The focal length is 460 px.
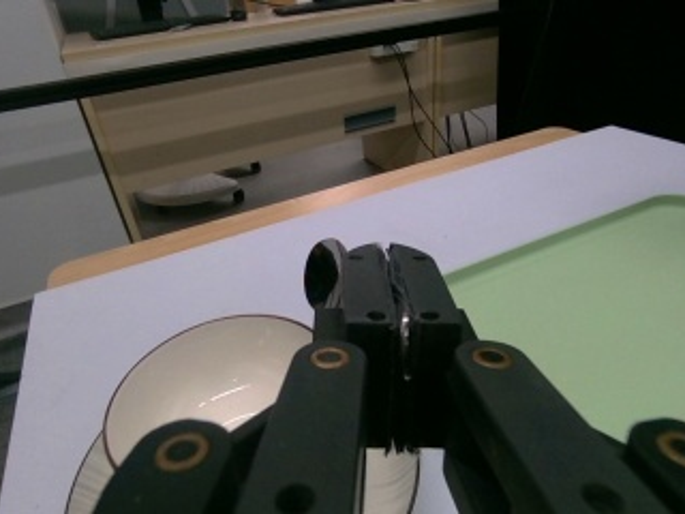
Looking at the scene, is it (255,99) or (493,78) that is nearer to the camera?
(255,99)

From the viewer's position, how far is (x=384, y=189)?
24.33 inches

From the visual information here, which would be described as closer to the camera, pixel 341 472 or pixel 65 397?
pixel 341 472

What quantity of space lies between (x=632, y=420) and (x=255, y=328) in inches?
8.81

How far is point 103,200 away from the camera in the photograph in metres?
1.307

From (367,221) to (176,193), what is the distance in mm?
1492

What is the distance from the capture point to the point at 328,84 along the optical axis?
1490mm

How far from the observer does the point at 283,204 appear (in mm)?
603

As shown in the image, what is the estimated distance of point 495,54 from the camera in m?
1.695

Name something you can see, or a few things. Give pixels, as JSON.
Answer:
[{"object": "shiny metal spoon", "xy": [326, 270]}]

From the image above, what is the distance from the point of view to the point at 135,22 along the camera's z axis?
1.539 metres

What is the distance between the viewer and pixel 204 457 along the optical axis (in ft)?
0.180

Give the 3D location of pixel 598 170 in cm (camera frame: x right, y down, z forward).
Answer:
(31.4, -10.7, 57.1)

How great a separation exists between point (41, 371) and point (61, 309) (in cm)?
8.1

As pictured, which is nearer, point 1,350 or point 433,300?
point 433,300

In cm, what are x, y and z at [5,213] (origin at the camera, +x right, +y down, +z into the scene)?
(-89.0, -11.6, 119.8)

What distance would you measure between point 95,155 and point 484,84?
4.443ft

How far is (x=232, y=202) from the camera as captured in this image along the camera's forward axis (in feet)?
6.290
